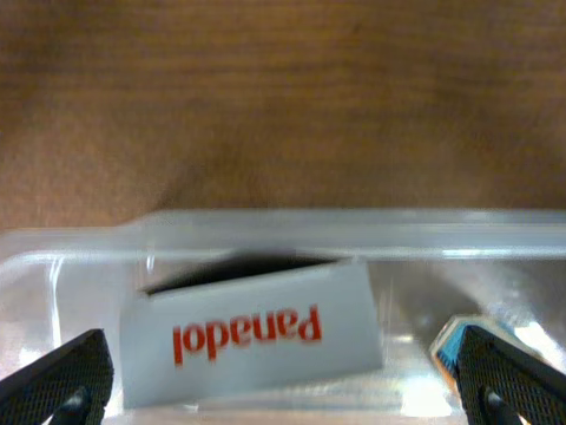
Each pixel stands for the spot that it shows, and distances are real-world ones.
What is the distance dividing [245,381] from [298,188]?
0.418 feet

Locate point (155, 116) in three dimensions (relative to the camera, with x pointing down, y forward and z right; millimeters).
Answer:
(-46, 185, -61)

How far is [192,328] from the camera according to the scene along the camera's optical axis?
2.99 inches

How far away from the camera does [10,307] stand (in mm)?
197

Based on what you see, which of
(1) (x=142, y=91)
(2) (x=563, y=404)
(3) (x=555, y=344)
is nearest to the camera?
(2) (x=563, y=404)

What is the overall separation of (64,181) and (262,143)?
0.325 ft

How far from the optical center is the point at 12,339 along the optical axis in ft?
0.653

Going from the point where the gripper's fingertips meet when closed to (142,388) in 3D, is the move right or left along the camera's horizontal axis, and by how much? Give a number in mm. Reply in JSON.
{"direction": "left", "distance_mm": 27}

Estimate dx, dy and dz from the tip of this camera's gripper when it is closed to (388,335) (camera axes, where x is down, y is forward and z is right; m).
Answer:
(0.032, 0.109, 0.056)

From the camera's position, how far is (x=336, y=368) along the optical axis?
7.3 centimetres

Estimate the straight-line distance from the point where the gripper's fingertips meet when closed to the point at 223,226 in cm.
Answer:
10.6

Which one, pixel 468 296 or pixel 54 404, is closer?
pixel 54 404

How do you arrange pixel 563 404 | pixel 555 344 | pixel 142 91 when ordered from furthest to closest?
pixel 555 344
pixel 142 91
pixel 563 404

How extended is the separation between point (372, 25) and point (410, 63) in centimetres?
2.6

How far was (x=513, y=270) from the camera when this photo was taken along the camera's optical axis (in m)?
0.201

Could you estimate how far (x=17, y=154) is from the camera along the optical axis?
186 millimetres

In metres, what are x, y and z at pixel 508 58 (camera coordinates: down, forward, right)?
(-0.076, 0.185, 0.111)

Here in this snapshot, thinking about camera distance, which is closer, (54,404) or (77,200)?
(54,404)

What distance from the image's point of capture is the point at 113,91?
0.182m

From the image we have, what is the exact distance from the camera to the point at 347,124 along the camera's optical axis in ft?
0.616

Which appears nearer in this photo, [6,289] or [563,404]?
[563,404]

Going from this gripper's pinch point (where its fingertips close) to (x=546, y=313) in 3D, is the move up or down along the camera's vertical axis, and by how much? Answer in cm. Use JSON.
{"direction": "down", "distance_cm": 2.1}

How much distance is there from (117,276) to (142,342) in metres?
0.133

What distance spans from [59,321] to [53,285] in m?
0.020

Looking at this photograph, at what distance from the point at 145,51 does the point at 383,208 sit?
13.8 centimetres

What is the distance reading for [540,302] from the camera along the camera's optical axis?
20.4cm

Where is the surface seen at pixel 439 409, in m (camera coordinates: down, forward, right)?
(0.110, 0.212, 0.088)
